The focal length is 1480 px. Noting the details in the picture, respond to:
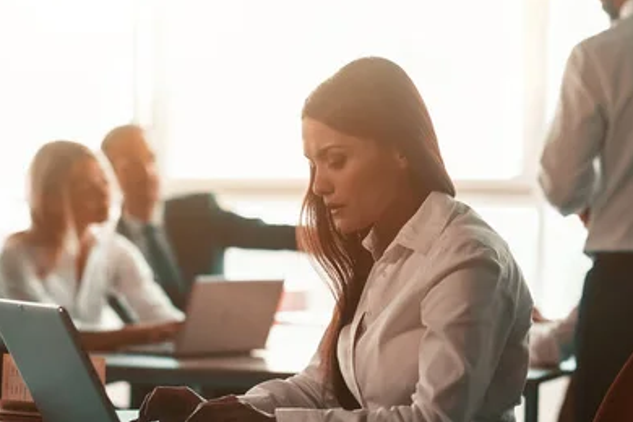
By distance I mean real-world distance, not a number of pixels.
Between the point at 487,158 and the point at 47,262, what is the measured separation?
2.84m

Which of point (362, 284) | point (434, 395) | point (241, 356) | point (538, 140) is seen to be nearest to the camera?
point (434, 395)

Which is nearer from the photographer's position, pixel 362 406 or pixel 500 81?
pixel 362 406

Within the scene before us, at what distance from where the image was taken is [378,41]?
710cm

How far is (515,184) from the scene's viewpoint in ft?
23.2

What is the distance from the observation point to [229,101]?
734cm

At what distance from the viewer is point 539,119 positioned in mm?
7020

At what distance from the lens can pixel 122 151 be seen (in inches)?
222

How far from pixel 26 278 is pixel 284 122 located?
2732mm

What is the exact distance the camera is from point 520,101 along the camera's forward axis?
277 inches

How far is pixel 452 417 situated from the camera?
2216 mm

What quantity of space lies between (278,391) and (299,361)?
4.74ft

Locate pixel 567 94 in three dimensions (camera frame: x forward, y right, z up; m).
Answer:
(3.49, 0.59, 0.27)

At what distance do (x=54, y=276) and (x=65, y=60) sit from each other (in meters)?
2.71

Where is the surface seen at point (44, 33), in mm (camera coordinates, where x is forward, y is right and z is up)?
(7299, -1333, 872)

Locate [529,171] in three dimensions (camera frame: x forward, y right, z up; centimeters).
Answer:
(705, 102, 19)

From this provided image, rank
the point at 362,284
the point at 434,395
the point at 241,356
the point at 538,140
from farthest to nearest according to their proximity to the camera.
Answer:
the point at 538,140, the point at 241,356, the point at 362,284, the point at 434,395

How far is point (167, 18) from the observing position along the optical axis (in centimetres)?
742

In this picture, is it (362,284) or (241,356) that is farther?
(241,356)

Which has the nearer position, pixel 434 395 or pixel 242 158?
pixel 434 395

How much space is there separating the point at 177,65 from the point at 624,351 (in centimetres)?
449

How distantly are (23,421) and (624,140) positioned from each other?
1651mm

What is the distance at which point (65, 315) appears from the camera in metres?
2.05
